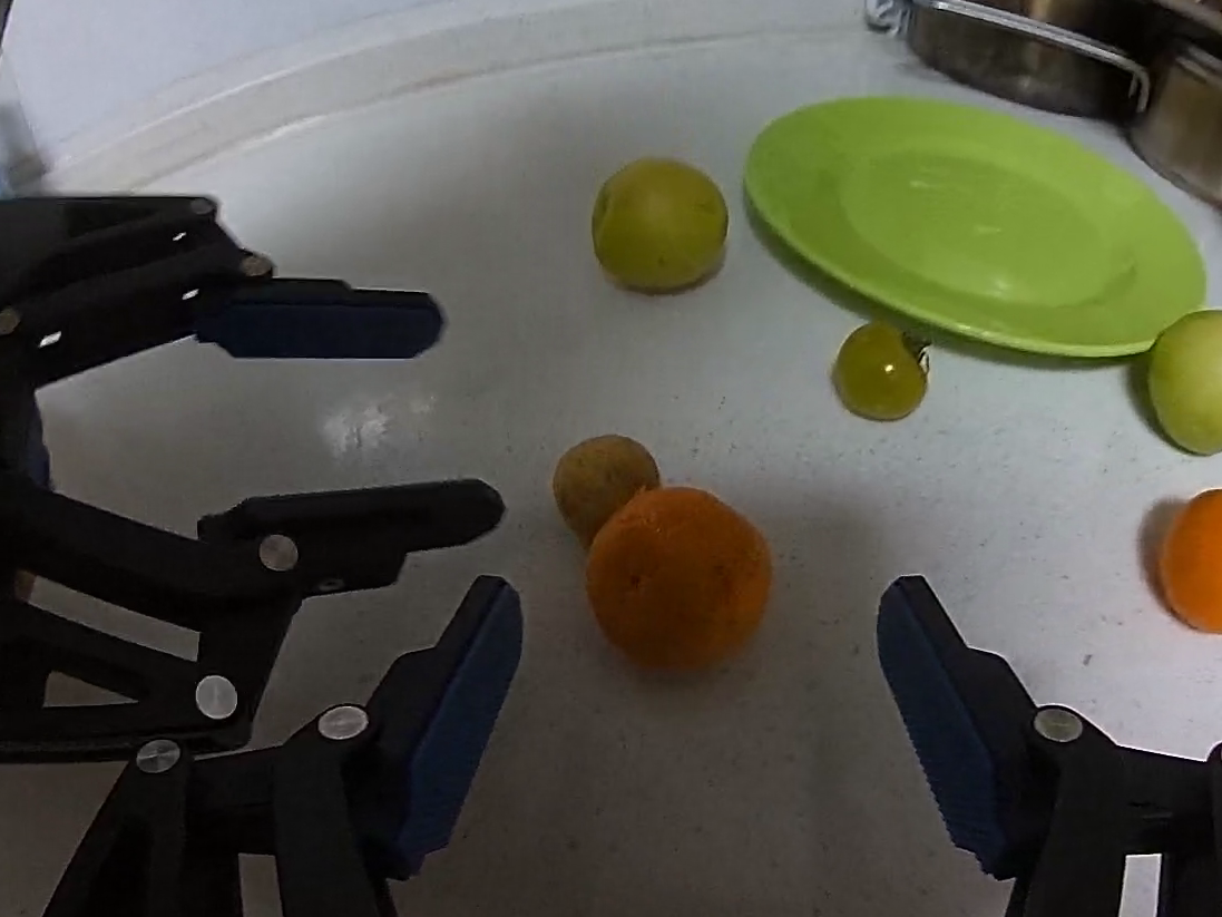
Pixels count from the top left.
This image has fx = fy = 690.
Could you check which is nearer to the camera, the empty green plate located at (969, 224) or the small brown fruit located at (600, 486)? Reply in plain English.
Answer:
Of the empty green plate located at (969, 224) and the small brown fruit located at (600, 486), the lower depth value goes to the small brown fruit.
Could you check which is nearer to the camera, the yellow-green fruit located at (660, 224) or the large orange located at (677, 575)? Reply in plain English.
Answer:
Of the yellow-green fruit located at (660, 224) and the large orange located at (677, 575), the lower depth value goes to the large orange.
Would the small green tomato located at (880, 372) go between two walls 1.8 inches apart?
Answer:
Yep.
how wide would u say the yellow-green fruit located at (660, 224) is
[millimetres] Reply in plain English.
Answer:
The width of the yellow-green fruit located at (660, 224) is 49 millimetres.
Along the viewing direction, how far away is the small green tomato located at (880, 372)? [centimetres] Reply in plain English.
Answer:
The depth of the small green tomato located at (880, 372) is 19.7 centimetres.
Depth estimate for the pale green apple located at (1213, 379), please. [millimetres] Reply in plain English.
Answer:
Seen from the camera, the pale green apple located at (1213, 379) lies at a depth of 175 millimetres.
